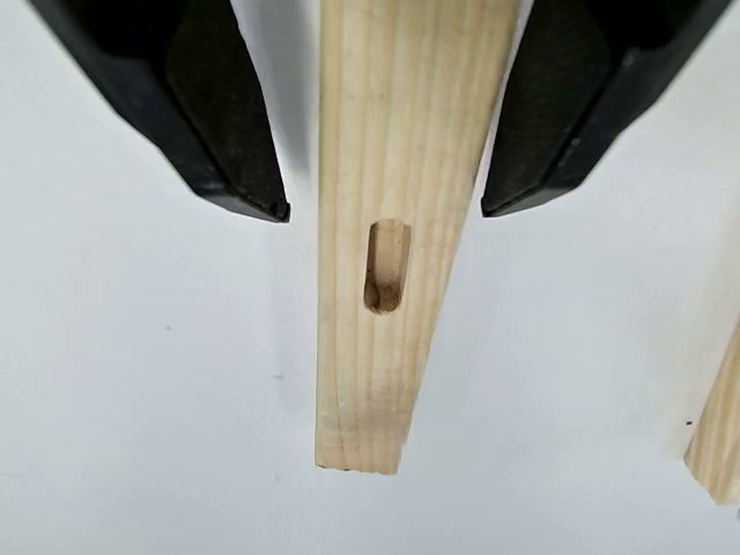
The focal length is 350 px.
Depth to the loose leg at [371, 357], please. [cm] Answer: Looks like 11.5 cm.
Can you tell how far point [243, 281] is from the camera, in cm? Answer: It's roughly 13.5 cm from the lens.
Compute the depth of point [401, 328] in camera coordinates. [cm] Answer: 10.9 cm, roughly.
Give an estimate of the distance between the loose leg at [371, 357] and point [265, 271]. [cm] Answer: Around 5.2 cm.
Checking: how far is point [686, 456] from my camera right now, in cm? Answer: Point [686, 456] sits about 17.8 cm away.
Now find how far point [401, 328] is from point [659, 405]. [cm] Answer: My estimate is 14.7 cm.
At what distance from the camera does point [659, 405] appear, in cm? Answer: Its depth is about 16.5 cm.
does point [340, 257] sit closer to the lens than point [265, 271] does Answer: Yes.
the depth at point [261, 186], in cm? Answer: Approximately 8.9 cm.
